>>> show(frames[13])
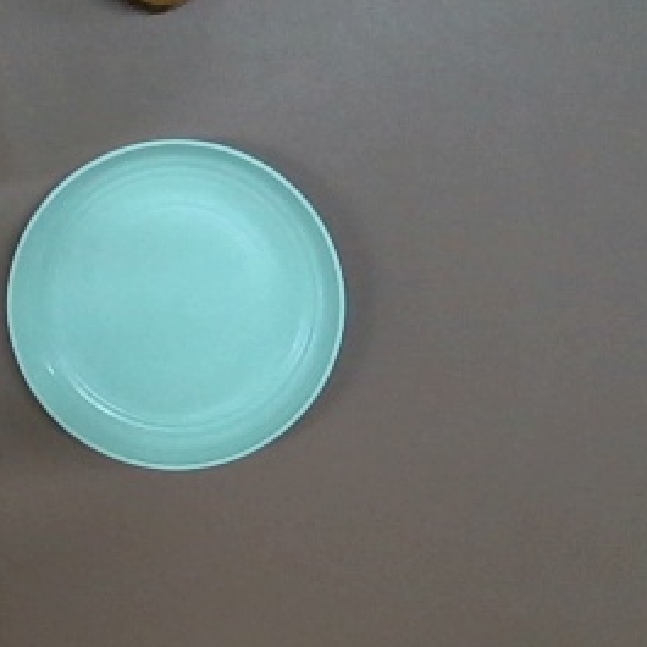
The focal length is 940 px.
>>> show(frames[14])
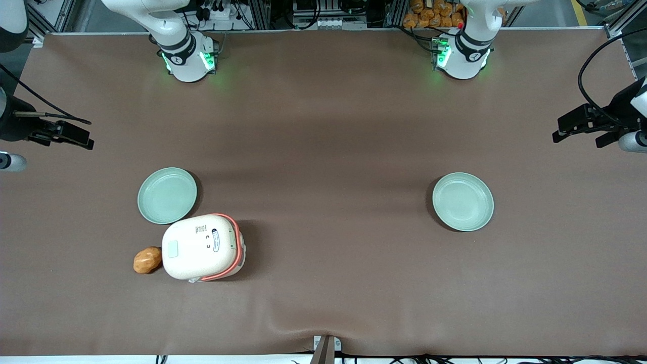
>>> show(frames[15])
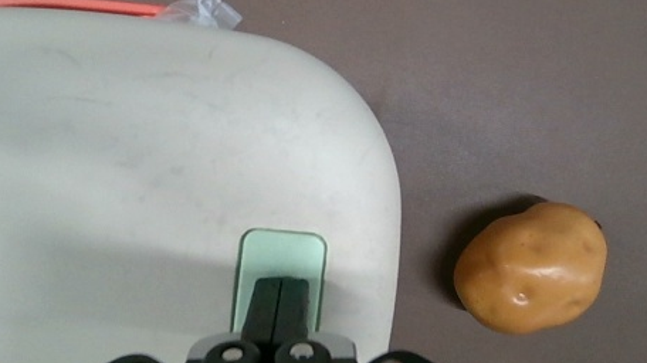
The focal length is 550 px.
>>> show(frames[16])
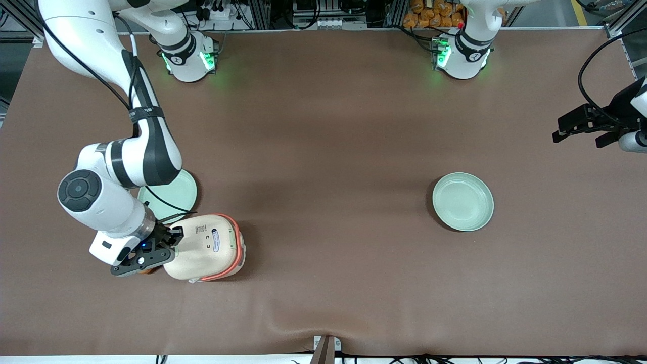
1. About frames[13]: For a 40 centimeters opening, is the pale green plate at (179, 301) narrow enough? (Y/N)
Y
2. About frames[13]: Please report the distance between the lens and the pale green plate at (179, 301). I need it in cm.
56.8
